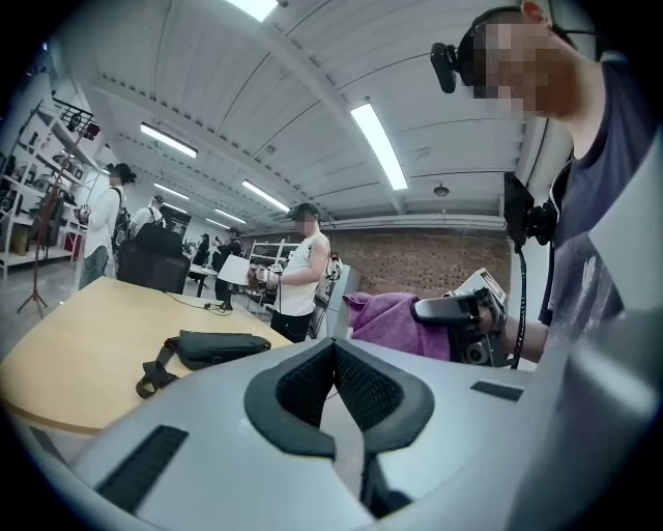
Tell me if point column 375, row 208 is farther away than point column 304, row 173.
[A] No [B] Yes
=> [B]
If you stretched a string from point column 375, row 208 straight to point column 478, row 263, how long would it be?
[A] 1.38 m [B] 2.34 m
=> [B]
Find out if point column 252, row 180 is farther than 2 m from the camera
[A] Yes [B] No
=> [A]
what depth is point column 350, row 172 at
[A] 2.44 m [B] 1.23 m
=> [A]
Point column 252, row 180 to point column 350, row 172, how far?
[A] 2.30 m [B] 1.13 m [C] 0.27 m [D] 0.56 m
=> [A]
